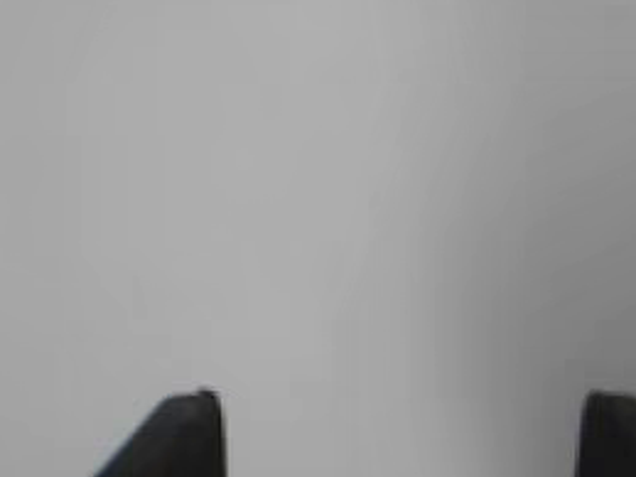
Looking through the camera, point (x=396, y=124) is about 14 inches away.
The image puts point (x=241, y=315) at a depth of 15 inches.
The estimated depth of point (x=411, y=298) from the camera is 14 inches.
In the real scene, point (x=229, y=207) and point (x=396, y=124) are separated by 2 inches, point to point.
